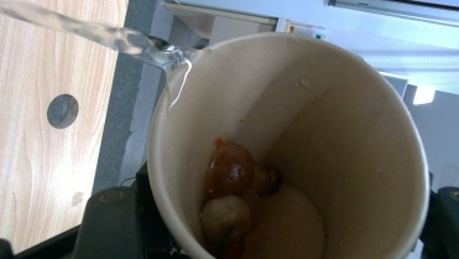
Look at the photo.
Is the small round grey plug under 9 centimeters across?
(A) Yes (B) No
A

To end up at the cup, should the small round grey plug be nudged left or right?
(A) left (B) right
B

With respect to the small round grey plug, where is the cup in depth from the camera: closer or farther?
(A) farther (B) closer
B

